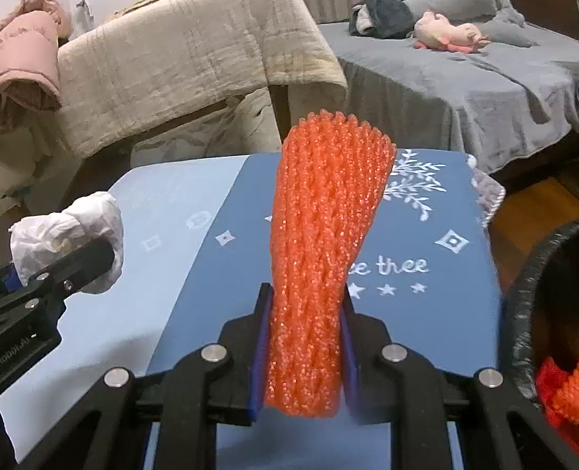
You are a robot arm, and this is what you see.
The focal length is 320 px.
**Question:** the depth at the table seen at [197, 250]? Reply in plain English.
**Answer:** Depth: 34.8 centimetres.

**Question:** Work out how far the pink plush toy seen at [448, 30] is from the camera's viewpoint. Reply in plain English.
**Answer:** Roughly 90.0 centimetres.

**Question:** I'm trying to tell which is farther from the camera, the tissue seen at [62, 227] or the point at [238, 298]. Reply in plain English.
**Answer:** The point at [238, 298] is further away.

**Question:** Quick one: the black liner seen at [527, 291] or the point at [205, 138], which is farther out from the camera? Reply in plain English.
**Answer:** The point at [205, 138], by depth.

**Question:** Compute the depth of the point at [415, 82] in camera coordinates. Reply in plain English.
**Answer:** Approximately 79.3 centimetres.

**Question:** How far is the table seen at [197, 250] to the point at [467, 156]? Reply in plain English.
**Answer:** Roughly 38.2 centimetres.

